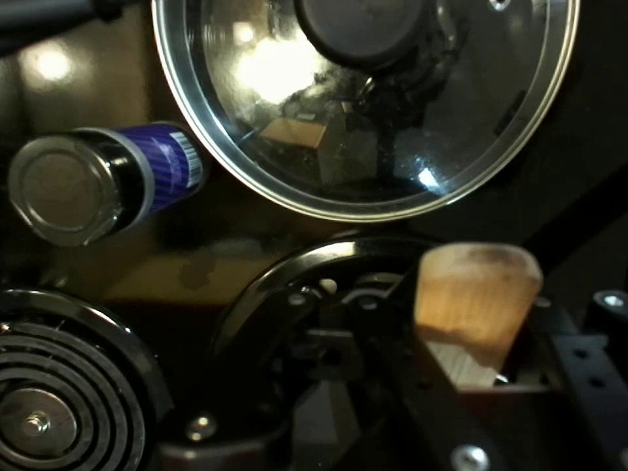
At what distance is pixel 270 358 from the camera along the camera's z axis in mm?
104

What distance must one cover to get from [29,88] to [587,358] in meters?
0.33

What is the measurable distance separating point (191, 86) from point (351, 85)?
9.0 cm

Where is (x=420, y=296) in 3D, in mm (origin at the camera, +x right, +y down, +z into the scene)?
(27, 16, 120)

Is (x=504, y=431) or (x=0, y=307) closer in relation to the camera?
(x=504, y=431)

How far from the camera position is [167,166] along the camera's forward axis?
235 mm

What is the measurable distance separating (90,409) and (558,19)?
371 mm

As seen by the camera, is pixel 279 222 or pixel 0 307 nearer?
pixel 279 222

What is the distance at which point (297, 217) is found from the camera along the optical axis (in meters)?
0.30

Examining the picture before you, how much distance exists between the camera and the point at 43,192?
0.19m

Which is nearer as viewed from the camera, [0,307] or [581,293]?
[581,293]

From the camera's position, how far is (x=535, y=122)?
24.0 centimetres

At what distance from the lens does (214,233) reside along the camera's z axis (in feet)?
1.02

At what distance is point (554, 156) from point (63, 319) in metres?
0.33

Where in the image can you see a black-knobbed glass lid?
[364, 137]

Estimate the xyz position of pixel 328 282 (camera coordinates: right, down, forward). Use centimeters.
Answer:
(0.9, 3.0, 30.7)

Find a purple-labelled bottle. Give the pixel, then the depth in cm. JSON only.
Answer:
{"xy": [108, 179], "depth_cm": 19.2}

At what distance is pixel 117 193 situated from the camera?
195mm

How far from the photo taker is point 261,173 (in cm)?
28.6
